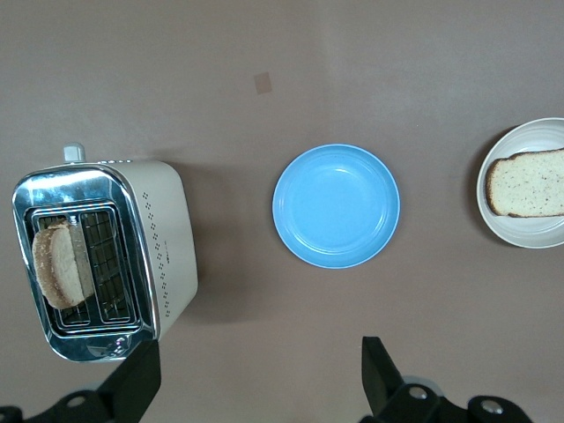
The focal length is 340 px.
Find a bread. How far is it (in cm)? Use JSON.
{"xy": [525, 181], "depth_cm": 51.9}
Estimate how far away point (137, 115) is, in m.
0.552
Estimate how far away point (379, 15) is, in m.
0.507
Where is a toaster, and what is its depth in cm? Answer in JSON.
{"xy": [126, 207], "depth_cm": 39.3}
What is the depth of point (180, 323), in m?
0.615
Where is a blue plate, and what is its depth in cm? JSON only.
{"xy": [336, 204], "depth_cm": 55.2}
